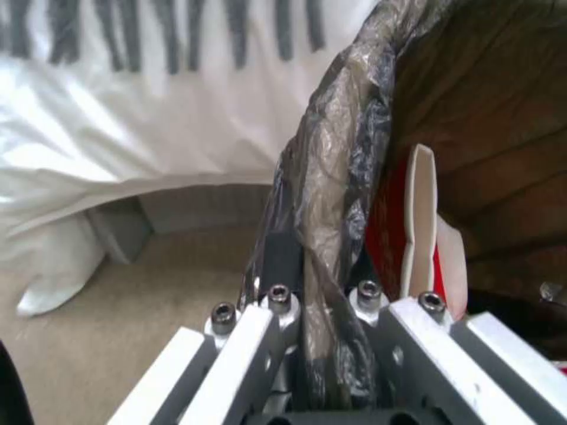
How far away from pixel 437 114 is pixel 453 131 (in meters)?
0.02

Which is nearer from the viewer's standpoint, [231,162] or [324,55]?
[324,55]

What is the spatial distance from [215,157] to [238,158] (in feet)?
0.12

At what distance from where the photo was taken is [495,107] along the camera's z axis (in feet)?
0.60

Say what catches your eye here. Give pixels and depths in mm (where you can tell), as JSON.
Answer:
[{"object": "trash bin", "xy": [336, 154]}, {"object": "packet", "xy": [419, 225], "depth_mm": 182}]

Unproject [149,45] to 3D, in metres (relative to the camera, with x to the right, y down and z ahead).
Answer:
(-0.173, -0.165, 0.370)

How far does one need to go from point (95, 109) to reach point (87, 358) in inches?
15.40

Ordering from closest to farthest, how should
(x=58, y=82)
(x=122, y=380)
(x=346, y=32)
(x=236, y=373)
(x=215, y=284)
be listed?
(x=236, y=373) < (x=346, y=32) < (x=58, y=82) < (x=122, y=380) < (x=215, y=284)

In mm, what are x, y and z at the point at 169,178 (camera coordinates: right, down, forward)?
(-189, -45, 482)

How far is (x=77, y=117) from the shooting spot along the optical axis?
0.42 m

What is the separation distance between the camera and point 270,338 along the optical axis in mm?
87

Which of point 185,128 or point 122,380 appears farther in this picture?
point 122,380

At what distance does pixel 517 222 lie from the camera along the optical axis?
217 millimetres

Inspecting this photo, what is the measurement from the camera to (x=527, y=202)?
20.7cm

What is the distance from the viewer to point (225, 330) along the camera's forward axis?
93 mm

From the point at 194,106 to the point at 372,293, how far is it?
36.6 cm

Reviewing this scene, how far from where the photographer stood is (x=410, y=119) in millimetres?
185

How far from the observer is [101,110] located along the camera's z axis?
0.42m
